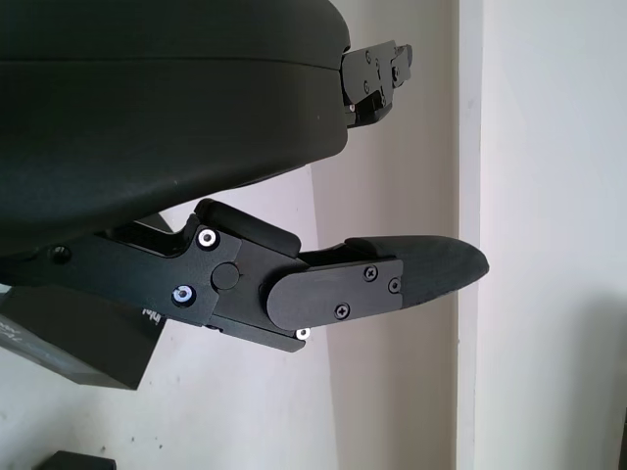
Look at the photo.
Kindly provide the distance between the point at (375, 153) and the point at (500, 422). [meters] Round it. Just the number.
0.43
How far away from the viewer does the point at (375, 153) sit? [meters] Round it. Just the number.
0.44
What's the depth to the point at (500, 422)? [meters] Round it. Just the number.
0.54
How far is the point at (513, 446) from where the picture was taken? [meters] Round it. Just the number.
0.56
Which is at less depth: the point at (602, 129) or the point at (184, 360)?
point at (184, 360)
camera to the point at (42, 313) distance pls
[meters] Round it. Just the number.
0.14
Give me the range from the camera to the point at (521, 256). [meters] Round it. Just the number.
0.46
